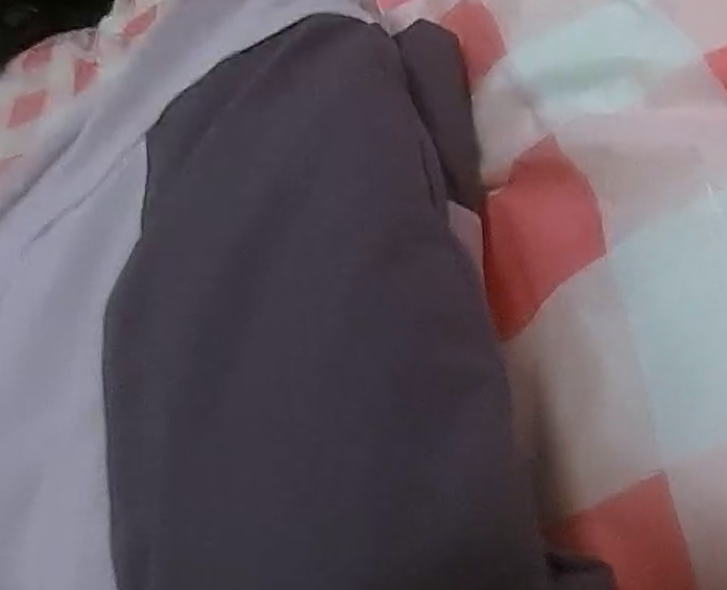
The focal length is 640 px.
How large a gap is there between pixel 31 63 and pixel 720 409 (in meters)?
0.924

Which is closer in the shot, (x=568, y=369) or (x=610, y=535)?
(x=610, y=535)

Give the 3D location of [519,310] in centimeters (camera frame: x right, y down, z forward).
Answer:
(4.5, 0.3, 18.1)

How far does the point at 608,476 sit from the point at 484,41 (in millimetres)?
188

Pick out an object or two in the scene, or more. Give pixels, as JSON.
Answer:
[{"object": "lilac-and-dark garment", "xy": [312, 372]}]

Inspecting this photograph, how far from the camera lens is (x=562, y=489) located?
0.464 ft

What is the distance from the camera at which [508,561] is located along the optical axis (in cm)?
8.7

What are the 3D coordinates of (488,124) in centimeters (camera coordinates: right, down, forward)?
(4.6, -6.4, 23.0)

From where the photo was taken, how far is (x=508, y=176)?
0.212 metres

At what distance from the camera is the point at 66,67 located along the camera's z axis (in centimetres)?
75.2

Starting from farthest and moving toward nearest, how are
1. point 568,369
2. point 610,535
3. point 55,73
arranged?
point 55,73 > point 568,369 > point 610,535

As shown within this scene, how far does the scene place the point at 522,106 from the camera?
0.222 meters

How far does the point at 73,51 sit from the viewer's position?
2.499 feet

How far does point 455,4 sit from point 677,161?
6.16 inches

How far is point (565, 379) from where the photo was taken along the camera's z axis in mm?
159

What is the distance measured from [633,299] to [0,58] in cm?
94.1

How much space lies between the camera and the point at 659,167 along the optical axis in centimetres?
16.9
